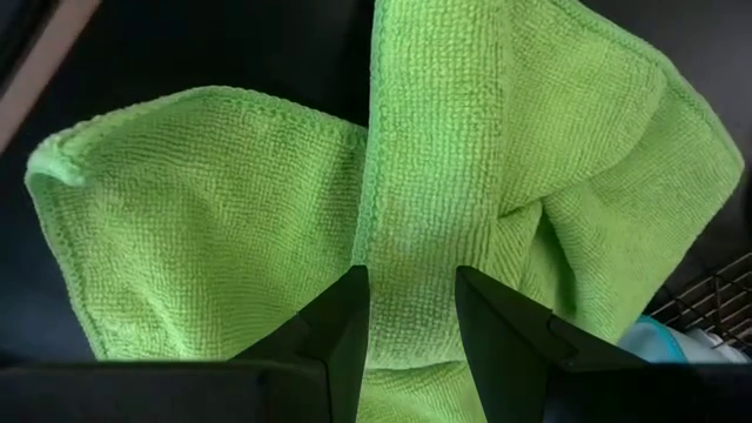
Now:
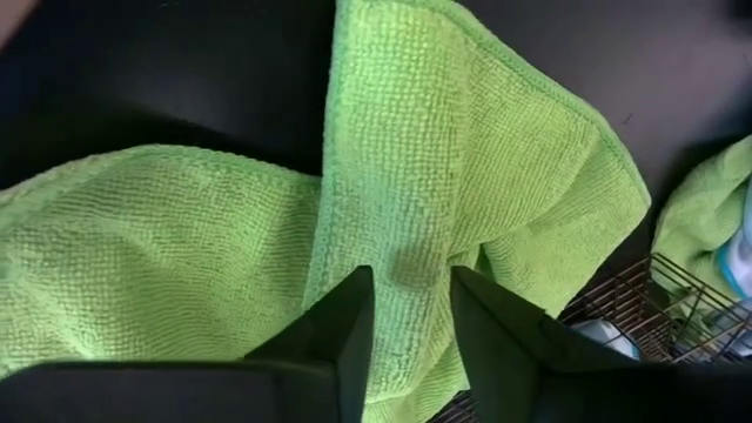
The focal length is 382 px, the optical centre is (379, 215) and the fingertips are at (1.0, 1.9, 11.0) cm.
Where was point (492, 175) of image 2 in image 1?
[548, 124]
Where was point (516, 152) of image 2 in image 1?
[572, 98]
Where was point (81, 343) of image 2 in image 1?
[151, 290]
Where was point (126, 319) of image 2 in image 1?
[190, 267]
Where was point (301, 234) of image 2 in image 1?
[352, 192]
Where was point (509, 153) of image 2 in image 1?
[564, 100]
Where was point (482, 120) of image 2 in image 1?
[531, 66]
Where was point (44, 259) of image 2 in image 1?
[124, 204]
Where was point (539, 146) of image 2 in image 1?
[598, 91]
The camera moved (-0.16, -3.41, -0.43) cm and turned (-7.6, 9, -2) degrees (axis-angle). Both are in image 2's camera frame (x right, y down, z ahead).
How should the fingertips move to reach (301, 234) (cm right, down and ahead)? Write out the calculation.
In image 1: (352, 192)
Lens distortion: small
With the camera's turn undone = (352, 192) rotated by (7.6, -9, 2) degrees = (291, 137)
Shift in y = 137 - 234 = -97 px
Pixels from centre = 137 - 215 = -78 px
Depth = (focal length × move down - pixels from centre × move ahead) / shift = (382 × (-3.41) - (-78) × (-0.43)) / (-97) = (-1302.62 - 33.54) / (-97) = -1336.16 / (-97) = 13.8 cm
Right of the camera = (x - centre x) × depth / focal length = (301 - 379) × 13.8 / 382 = -2.8 cm
Down from the camera = (y - centre y) × depth / focal length = (234 - 215) × 13.8 / 382 = 0.7 cm
From the fingertips = (right, down, depth) - fingertips = (-2.8, 0.7, 13.8) - (1.0, 1.9, 11.0) = (-3.8, -1.2, 2.8) cm
Between the fingers? no
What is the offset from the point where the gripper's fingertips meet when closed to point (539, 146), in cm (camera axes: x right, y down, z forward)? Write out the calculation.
In image 1: (598, 91)
Lens distortion: small
With the camera's turn undone = (598, 91) rotated by (7.6, -9, 2) degrees = (538, 51)
Shift in y = 51 - 146 = -95 px
Pixels from centre = 51 - 215 = -164 px
Depth = (focal length × move down - pixels from centre × move ahead) / shift = (382 × (-3.41) - (-164) × (-0.43)) / (-95) = (-1302.62 - 70.52) / (-95) = -1373.14 / (-95) = 14.5 cm
Right of the camera = (x - centre x) × depth / focal length = (539 - 379) × 14.5 / 382 = 6.1 cm
Down from the camera = (y - centre y) × depth / focal length = (146 - 215) × 14.5 / 382 = -2.6 cm
From the fingertips = (right, down, depth) - fingertips = (6.1, -2.6, 14.5) - (1.0, 1.9, 11.0) = (5.1, -4.5, 3.5) cm
Between the fingers? no
